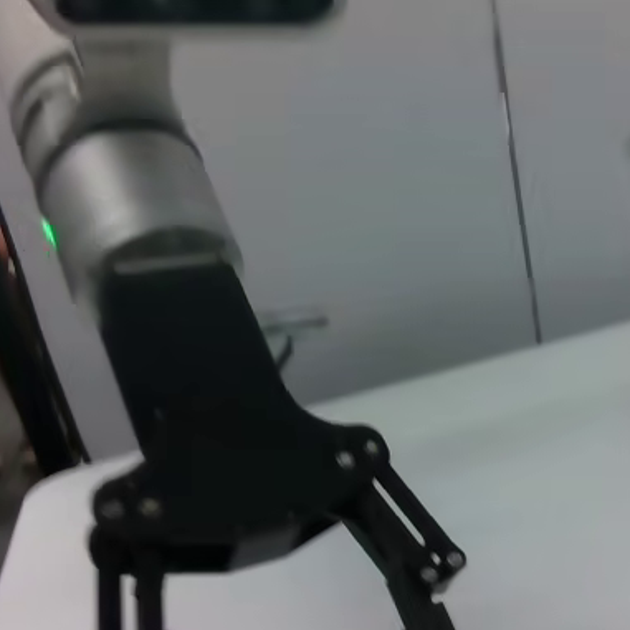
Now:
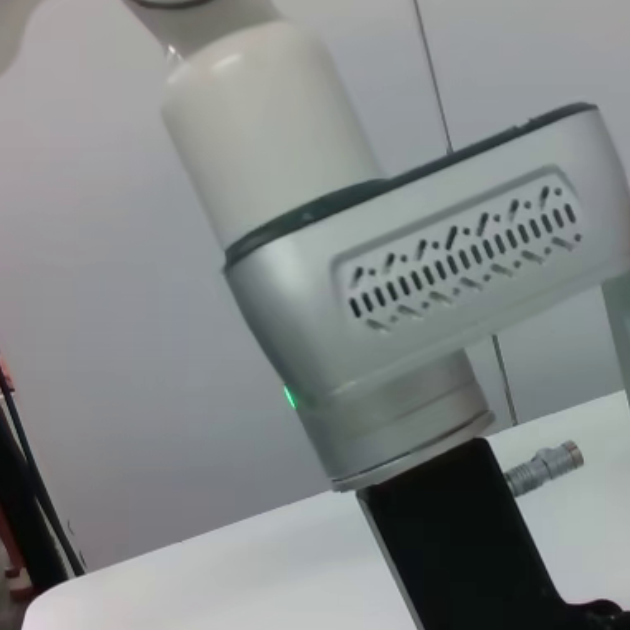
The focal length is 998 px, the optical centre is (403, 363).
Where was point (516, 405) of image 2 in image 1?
[542, 321]
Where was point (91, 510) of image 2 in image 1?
[96, 397]
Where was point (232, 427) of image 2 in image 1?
hidden
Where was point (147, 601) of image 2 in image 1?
hidden
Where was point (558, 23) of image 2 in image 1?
out of view
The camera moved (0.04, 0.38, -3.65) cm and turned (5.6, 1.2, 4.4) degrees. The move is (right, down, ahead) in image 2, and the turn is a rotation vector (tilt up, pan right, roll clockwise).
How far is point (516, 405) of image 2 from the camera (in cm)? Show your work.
Same point in image 1: (542, 321)
Lens distortion: small
With the camera's turn undone = (542, 321) rotated by (-5.6, -1.2, -4.4) degrees = (521, 409)
Shift in x = 521 - 516 = 5 px, too small to triangulate
Estimated depth ~ 84.1 cm
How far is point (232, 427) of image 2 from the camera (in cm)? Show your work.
Same point in image 1: hidden, so can't triangulate
Estimated depth ~ 82.5 cm
